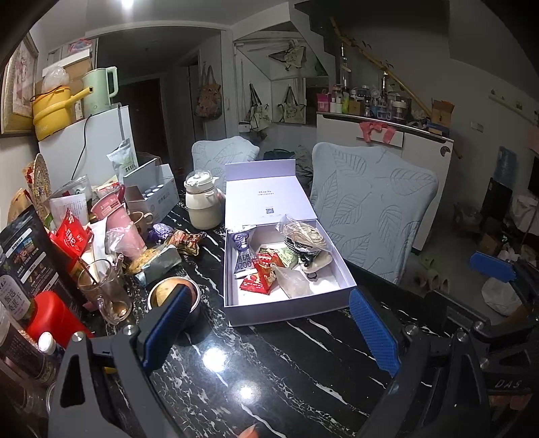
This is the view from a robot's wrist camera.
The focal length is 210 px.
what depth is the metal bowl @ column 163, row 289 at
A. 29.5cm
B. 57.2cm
A
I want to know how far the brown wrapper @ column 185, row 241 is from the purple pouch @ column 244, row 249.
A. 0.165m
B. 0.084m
A
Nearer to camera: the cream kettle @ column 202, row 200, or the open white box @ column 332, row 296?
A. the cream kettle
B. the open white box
B
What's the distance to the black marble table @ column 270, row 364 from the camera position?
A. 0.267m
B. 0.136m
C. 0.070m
A
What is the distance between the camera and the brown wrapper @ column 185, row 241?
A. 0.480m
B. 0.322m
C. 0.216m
A
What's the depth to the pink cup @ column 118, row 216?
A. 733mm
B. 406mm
B
